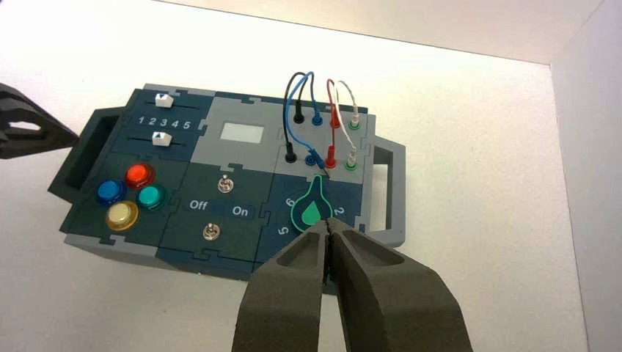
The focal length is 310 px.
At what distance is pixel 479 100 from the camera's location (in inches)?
19.92

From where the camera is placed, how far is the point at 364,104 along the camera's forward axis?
19.76 inches

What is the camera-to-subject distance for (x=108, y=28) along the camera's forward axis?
58.8 cm

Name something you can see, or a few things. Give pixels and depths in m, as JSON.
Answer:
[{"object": "green knob", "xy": [312, 202], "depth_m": 0.305}]

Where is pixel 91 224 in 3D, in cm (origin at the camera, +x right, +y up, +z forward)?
(-22.4, -4.8, 32.3)

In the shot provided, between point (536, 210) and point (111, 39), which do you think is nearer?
point (536, 210)

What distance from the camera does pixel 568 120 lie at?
0.460 metres

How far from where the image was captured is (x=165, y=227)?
32.0 centimetres

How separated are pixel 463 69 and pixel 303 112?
332 mm

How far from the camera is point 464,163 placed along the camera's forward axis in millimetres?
451

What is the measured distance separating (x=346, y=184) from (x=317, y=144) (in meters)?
0.063

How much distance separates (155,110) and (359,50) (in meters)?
0.361

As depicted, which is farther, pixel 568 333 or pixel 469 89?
pixel 469 89

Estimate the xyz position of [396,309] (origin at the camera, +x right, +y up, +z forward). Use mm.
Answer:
(21, -30, 71)

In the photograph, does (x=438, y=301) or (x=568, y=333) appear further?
(x=568, y=333)

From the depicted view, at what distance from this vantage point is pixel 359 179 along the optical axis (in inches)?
13.34

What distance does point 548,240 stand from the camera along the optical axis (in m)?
0.400

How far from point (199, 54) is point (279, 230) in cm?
39.9
